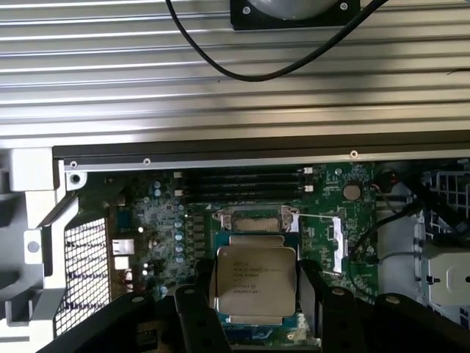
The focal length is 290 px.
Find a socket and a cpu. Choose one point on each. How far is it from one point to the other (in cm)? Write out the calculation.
Socket: pixel (253, 220), depth ≈ 34.1 cm
Cpu: pixel (253, 283), depth ≈ 13.9 cm
Offset across the image ≈ 1.3 cm
Depth offset = 34.1 - 13.9 = 20.2 cm
Total distance = sqrt(offset across the image^2 + depth offset^2) = sqrt(1.3^2 + 20.2^2) = 20.2 cm
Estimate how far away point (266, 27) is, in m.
0.356
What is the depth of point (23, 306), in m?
0.336
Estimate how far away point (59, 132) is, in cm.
36.2
